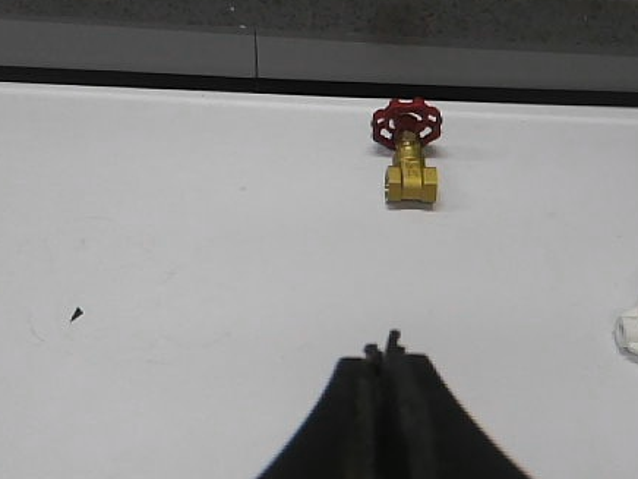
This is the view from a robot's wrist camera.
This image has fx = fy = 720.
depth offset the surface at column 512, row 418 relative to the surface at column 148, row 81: -21.5 centimetres
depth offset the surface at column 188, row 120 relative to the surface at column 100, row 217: 7.8 centimetres
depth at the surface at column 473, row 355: 40.4 centimetres
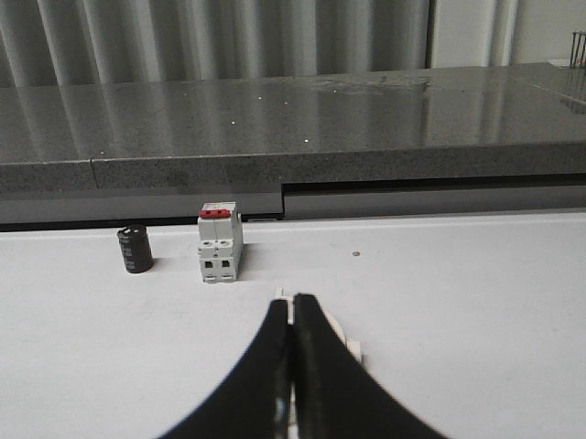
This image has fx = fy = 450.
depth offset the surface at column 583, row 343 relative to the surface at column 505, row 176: -20.4 centimetres
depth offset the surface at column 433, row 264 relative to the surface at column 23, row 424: 16.5 centimetres
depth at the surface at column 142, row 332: 40.8 centimetres
